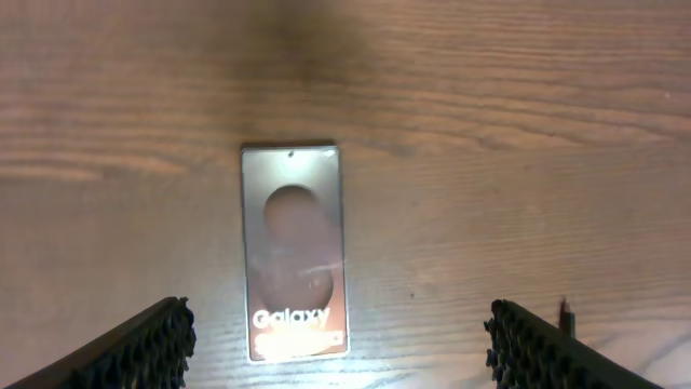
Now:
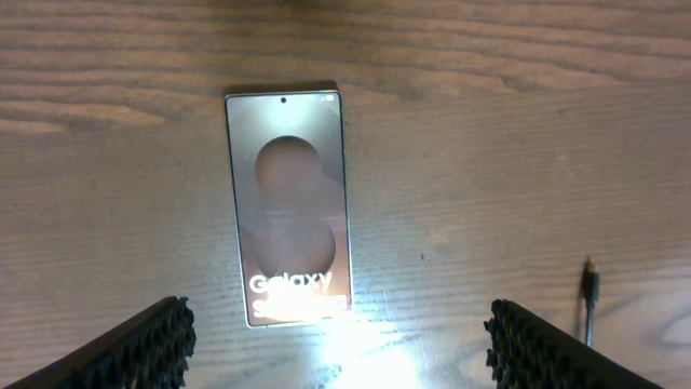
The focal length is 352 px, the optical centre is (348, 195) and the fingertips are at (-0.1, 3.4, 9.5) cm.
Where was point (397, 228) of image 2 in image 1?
[389, 268]
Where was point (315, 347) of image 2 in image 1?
[312, 384]
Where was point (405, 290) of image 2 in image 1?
[396, 328]
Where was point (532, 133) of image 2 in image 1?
[505, 185]
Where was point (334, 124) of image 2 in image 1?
[333, 175]
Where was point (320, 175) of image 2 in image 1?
[320, 220]
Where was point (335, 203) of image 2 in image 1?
[333, 245]
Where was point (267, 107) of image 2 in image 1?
[276, 160]
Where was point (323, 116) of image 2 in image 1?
[324, 168]
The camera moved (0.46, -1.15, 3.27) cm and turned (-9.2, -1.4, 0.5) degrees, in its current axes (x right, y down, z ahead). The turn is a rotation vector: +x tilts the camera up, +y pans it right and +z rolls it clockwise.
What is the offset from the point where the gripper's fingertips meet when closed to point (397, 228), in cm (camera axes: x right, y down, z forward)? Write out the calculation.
Match in image 1: (389, 268)
Lens distortion: small
Without the rotation = (389, 268) rotated by (9.2, 1.4, -0.5) degrees = (397, 210)
Shift in y = 210 - 228 = -18 px
Pixels from centre = 210 - 195 = 15 px
Depth = (focal length * move down - pixels from centre * move ahead) / shift = (352 * (-1.15) - 15 * 3.27) / (-18) = (-404.8 - 49.05) / (-18) = -453.85 / (-18) = 25.2 cm
Right of the camera = (x - centre x) * depth / focal length = (397 - 348) * 25.2 / 352 = 3.5 cm
Down from the camera = (y - centre y) * depth / focal length = (228 - 195) * 25.2 / 352 = 2.4 cm
Offset = (right, down, depth) - fingertips = (3.5, 2.4, 25.2) - (-0.1, 3.4, 9.5) = (3.6, -1.0, 15.7) cm
Between the fingers? no
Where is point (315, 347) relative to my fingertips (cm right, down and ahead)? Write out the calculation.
Match in image 1: (312, 384)
Lens distortion: small
Without the rotation = (312, 384) rotated by (9.2, 1.4, -0.5) degrees = (324, 316)
Shift in y = 316 - 347 = -31 px
Pixels from centre = 316 - 195 = 121 px
Depth = (focal length * move down - pixels from centre * move ahead) / shift = (352 * (-1.15) - 121 * 3.27) / (-31) = (-404.8 - 395.67) / (-31) = -800.47 / (-31) = 25.8 cm
Right of the camera = (x - centre x) * depth / focal length = (315 - 348) * 25.8 / 352 = -2.4 cm
Down from the camera = (y - centre y) * depth / focal length = (347 - 195) * 25.8 / 352 = 11.1 cm
Offset = (right, down, depth) - fingertips = (-2.4, 11.1, 25.8) - (-0.1, 3.4, 9.5) = (-2.3, 7.7, 16.3) cm
Between the fingers? no
